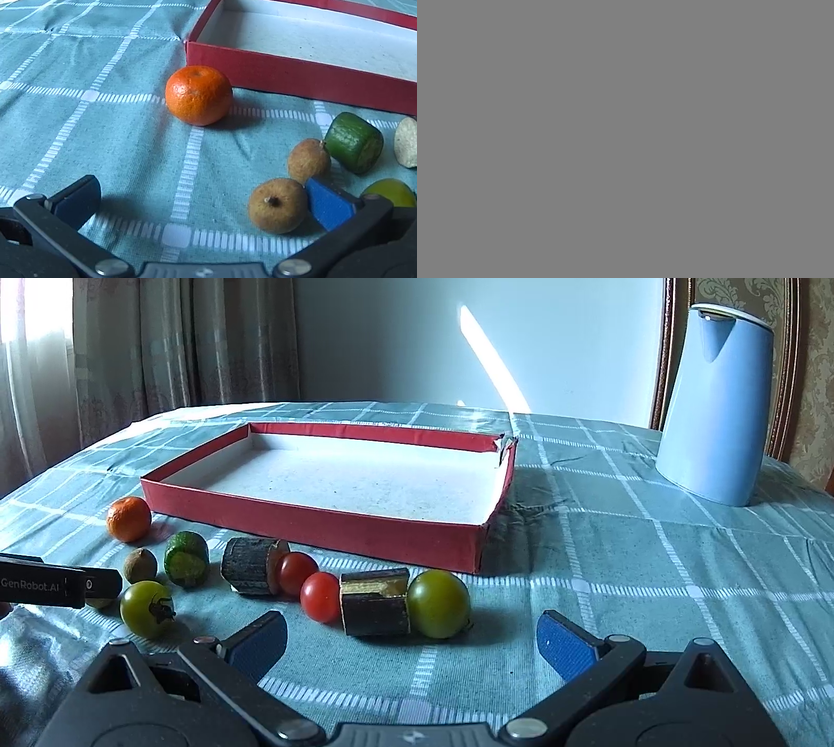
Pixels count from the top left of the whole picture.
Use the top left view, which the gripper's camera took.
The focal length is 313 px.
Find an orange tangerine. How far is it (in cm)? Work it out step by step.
Position in the image: (199, 101)
Edges: (164, 95), (232, 95)
Size in the image = 232 - 164 = 68 px
Physical size: about 4.4 cm
Depth = focal length * physical size / size in the image = 313 * 4.4 / 68 = 20.3 cm
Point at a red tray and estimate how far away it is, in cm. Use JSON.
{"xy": [338, 82], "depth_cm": 22.0}
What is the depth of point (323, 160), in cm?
15.8
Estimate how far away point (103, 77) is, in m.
0.254
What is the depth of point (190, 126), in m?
0.209
